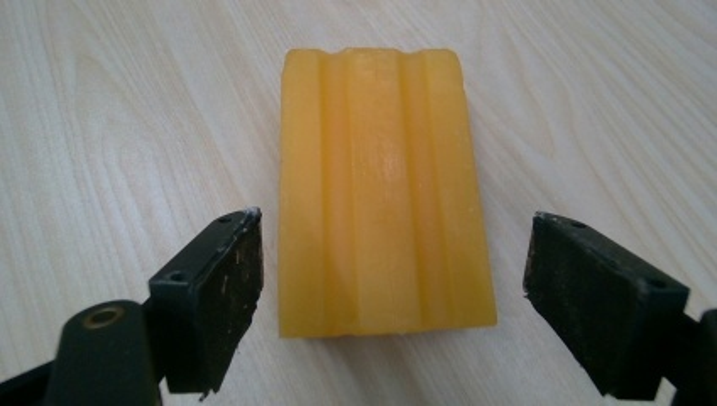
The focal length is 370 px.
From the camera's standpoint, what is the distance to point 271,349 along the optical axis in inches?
5.58

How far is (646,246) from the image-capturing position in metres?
0.163

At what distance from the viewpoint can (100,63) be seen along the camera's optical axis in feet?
0.561

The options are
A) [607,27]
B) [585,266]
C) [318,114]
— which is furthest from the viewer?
[607,27]

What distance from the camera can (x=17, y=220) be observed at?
15.0 centimetres

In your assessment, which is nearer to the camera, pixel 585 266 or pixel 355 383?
pixel 585 266

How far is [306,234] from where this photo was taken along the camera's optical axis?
4.88 inches

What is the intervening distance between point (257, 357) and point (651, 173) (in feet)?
0.639

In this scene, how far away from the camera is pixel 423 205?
0.130 meters

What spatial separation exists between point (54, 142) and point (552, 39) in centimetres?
24.2

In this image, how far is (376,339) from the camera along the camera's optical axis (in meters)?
0.145

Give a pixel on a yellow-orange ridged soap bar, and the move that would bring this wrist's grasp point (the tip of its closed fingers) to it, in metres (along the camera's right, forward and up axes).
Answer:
[384,192], offset (0.001, 0.018, 0.010)

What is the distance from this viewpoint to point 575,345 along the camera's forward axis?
78 millimetres

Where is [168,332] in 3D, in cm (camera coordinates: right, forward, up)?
(-3.3, 6.4, -2.3)

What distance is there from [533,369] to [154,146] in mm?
185

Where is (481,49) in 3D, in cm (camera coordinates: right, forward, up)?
(6.2, 18.4, 7.7)

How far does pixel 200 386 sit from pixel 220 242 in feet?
0.089
